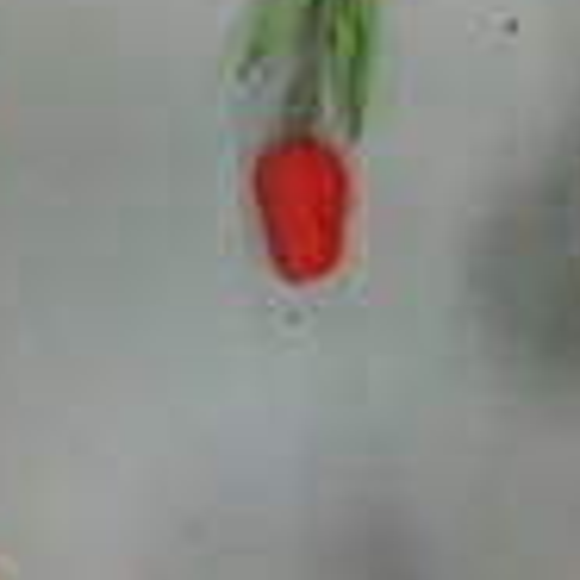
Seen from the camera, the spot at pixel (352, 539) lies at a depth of 37.6 cm.
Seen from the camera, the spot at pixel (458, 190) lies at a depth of 32.1 cm.
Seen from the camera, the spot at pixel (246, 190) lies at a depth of 32.3 cm.
